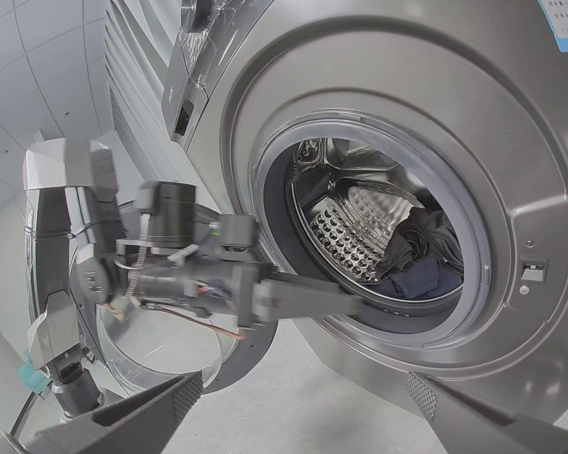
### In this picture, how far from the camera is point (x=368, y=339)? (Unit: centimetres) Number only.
32.3

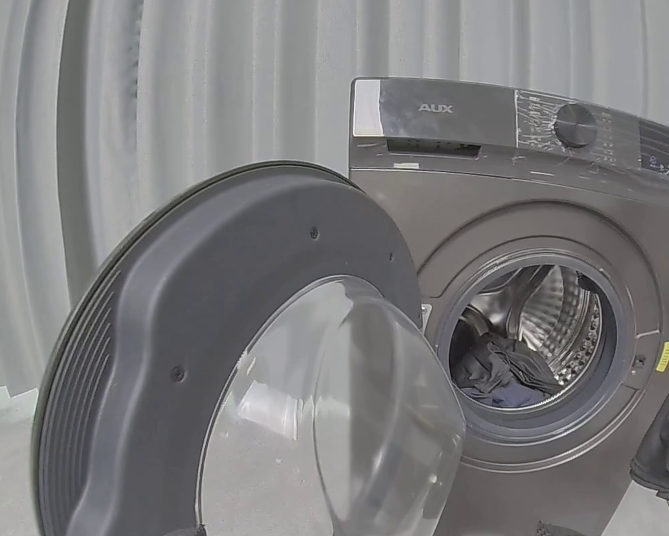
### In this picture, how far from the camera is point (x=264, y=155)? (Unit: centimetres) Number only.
101.9

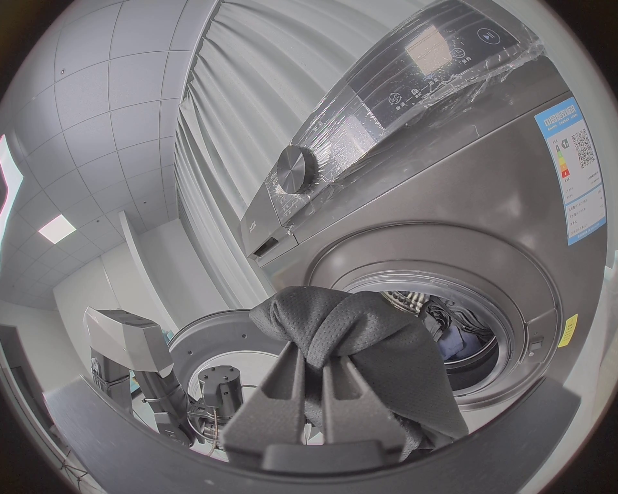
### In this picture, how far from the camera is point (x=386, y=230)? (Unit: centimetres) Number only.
17.1

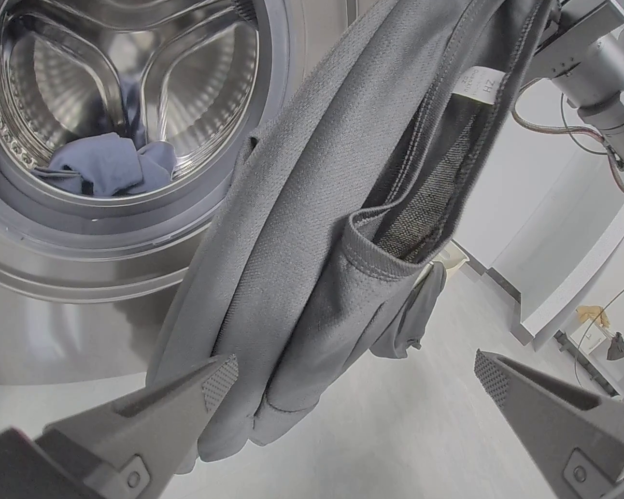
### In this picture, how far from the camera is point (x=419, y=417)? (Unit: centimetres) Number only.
58.5

